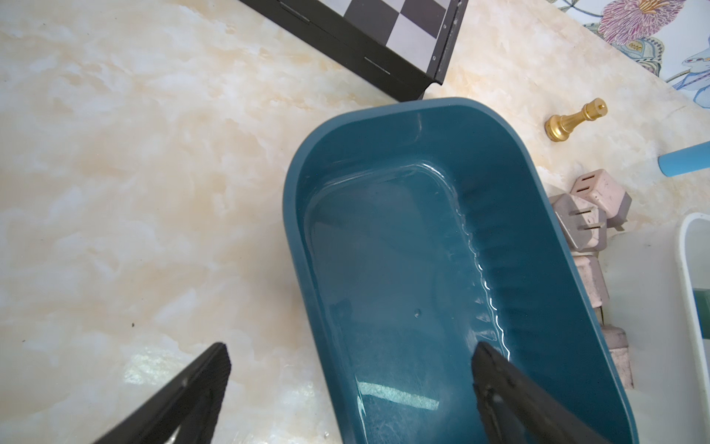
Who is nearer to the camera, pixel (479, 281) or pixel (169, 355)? pixel (169, 355)
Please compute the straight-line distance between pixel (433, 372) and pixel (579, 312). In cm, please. 9.9
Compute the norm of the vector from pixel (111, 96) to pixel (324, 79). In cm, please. 14.3
